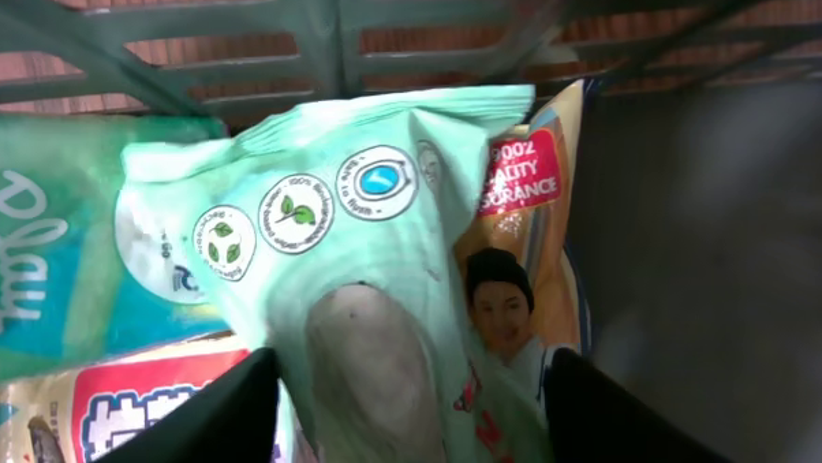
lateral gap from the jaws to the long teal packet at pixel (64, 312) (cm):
left: 6.8
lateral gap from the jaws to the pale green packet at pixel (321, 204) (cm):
left: 1.5
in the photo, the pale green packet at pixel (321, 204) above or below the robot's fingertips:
above
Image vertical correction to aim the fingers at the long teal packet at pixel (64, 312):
up
